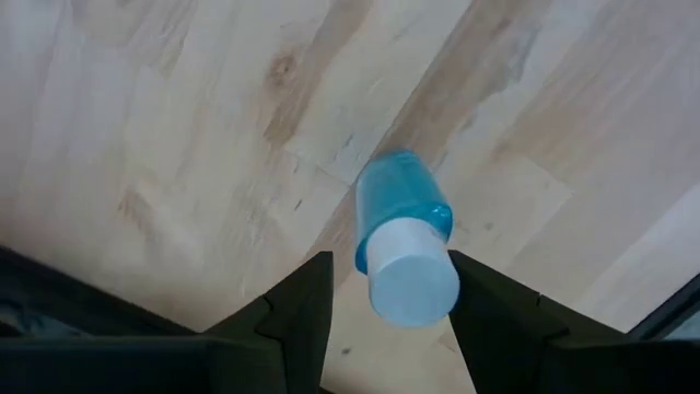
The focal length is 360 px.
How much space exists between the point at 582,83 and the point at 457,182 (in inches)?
2.75

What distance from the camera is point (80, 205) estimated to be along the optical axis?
0.19 metres

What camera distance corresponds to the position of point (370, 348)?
22.5 centimetres

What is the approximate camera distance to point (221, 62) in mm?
158

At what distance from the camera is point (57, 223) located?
19.3 centimetres

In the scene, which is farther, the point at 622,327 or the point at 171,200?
the point at 622,327

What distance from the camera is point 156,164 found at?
0.583 ft

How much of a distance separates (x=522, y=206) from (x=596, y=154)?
42mm

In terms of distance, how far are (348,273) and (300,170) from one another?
0.218ft

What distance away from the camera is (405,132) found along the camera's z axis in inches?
6.70

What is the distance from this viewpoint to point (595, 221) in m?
0.18

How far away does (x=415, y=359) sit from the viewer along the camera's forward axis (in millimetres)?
228

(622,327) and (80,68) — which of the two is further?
(622,327)

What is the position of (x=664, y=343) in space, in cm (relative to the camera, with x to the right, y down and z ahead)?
(3.4, 1.6, 3.8)

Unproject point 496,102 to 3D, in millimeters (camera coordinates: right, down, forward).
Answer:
(66, -45, 163)

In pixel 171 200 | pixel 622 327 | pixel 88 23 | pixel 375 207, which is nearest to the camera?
pixel 375 207

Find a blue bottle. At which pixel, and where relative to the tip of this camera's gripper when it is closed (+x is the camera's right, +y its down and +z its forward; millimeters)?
[404, 240], offset (3, -9, -16)

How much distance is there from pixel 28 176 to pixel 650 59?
0.30m
